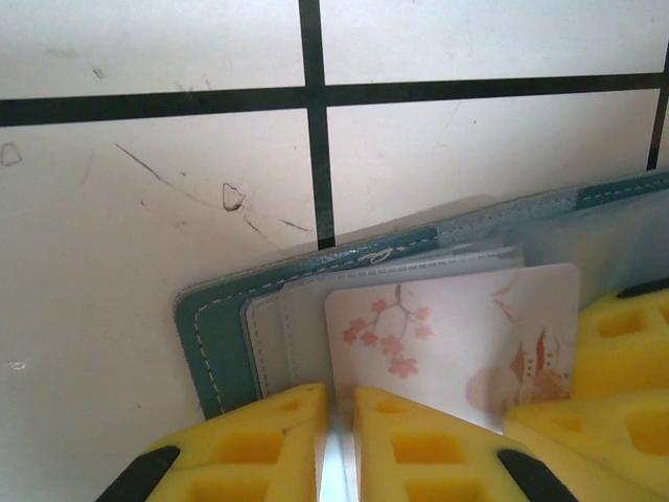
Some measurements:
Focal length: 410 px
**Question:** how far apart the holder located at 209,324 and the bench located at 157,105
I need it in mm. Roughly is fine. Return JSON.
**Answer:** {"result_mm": 41}

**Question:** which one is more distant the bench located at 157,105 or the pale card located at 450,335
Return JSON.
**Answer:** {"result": "pale card"}

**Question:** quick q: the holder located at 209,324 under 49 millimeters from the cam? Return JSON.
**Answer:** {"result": false}

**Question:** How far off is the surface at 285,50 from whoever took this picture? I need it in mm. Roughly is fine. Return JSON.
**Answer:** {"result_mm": 75}

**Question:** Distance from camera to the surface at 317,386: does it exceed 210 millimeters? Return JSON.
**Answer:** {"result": false}

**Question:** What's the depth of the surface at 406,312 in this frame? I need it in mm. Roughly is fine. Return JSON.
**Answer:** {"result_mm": 89}

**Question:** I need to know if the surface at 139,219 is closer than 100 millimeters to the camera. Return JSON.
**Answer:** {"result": true}

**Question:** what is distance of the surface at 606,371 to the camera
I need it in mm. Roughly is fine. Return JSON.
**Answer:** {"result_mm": 91}

